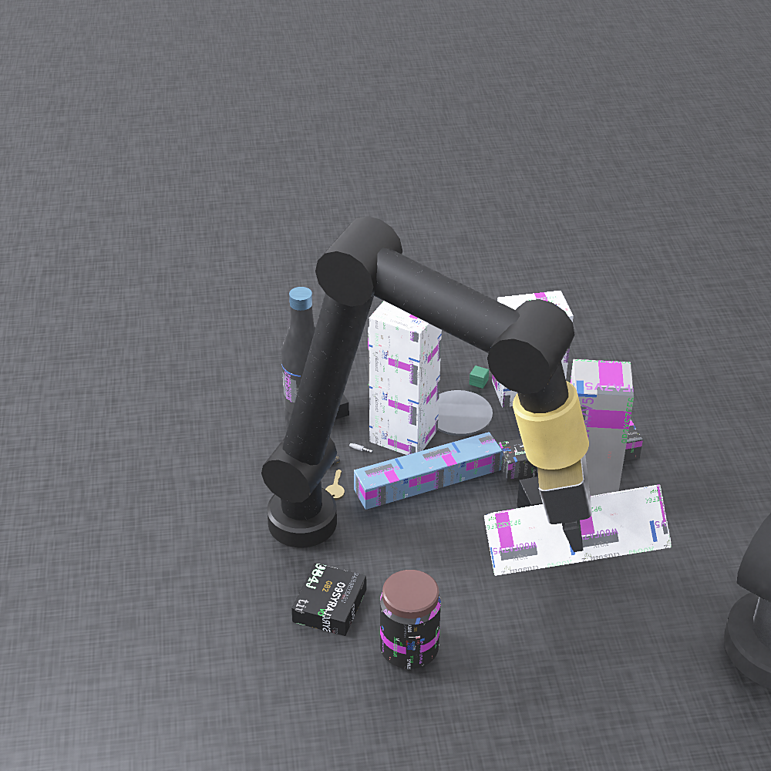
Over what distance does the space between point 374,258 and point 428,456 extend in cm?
46.3

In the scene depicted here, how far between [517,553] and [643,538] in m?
0.142

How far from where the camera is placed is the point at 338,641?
63.89 inches

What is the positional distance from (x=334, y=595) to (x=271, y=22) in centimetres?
167.3

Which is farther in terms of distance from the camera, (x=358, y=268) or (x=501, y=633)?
(x=501, y=633)

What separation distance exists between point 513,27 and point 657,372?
1.187m

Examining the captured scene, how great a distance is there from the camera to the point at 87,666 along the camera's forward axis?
159.3 cm

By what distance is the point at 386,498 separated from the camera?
1.796m

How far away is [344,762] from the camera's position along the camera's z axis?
4.899 ft

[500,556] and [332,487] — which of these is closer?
[500,556]

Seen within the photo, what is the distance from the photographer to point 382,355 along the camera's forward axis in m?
1.783

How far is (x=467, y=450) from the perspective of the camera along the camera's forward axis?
5.998ft

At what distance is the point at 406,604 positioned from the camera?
1530mm

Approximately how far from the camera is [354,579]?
1663mm

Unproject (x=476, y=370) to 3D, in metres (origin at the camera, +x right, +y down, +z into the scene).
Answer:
(0.135, -0.022, 1.985)

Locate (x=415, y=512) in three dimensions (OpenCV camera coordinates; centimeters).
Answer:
(4.1, 16.9, 179.1)

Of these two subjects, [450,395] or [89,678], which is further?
[450,395]
